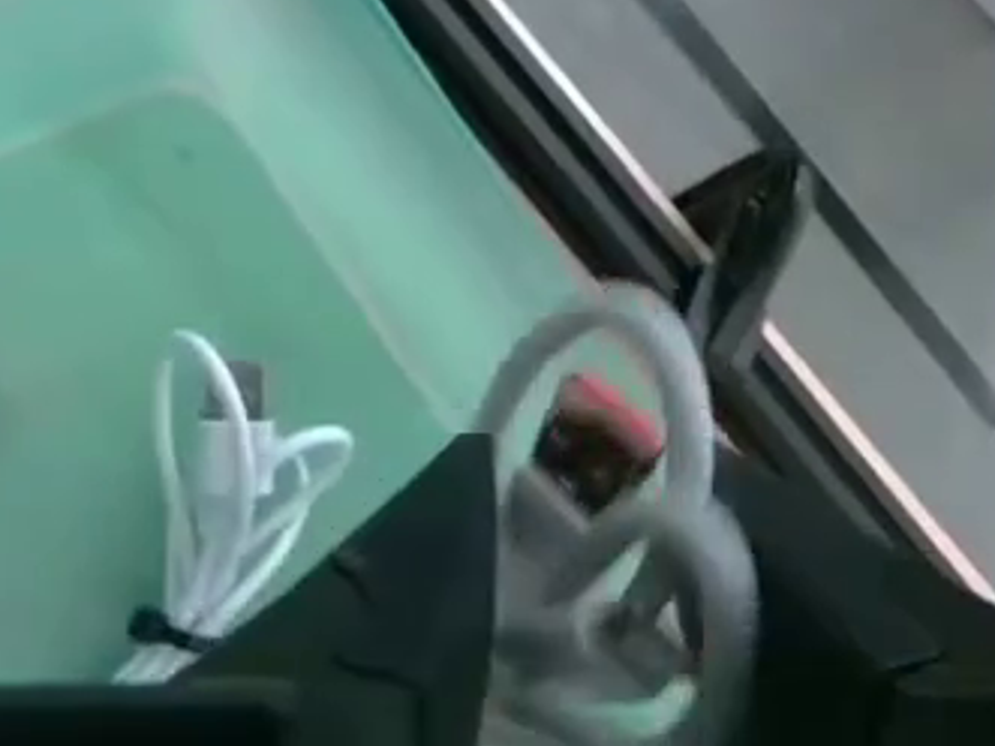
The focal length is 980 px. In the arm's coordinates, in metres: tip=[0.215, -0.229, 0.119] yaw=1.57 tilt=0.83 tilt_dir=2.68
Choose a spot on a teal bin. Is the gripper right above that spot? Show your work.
Teal bin: pixel (94, 142)
Spot straight below the gripper: (293, 589)
Gap right in the image ~ -0.056 m
Gap up in the image ~ 0.098 m
Image right, in the arm's axes = (cos(yaw), sin(yaw)) = (cos(1.57), sin(1.57)) = (0.001, 1.000)
Image up, in the arm's axes = (-sin(yaw), cos(yaw)) = (-1.000, 0.001)
Move = gap right * image right + gap up * image up = -0.056 * (0.001, 1.000) + 0.098 * (-1.000, 0.001) = (-0.098, -0.056) m
Goal = tip + move = (0.215, -0.229) + (-0.098, -0.056) = (0.117, -0.285) m
Distance to move = sqrt((-0.098)**2 + (-0.056)**2) = 0.113 m
Lined up (within 0.02 m)? 0.113 >= 0.02, so no
